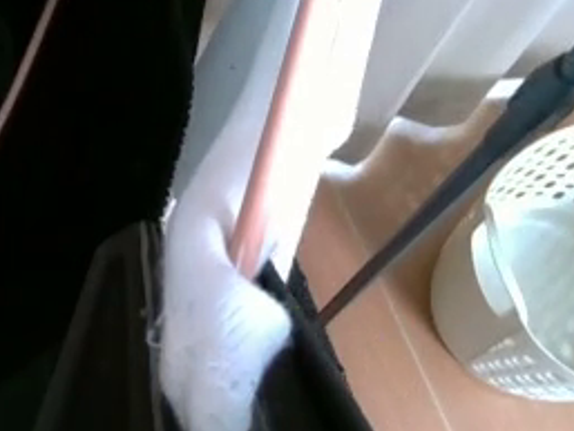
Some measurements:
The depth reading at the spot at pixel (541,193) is 1.24 m.
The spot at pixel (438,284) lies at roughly 1.22 m from the camera.
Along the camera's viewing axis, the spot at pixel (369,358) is 1.25 m out.
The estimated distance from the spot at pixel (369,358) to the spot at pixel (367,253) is 0.18 m.
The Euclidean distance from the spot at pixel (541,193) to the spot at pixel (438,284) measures 0.21 m.
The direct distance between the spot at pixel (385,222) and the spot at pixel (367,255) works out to 0.07 m.
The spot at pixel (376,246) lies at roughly 1.29 m from the camera.
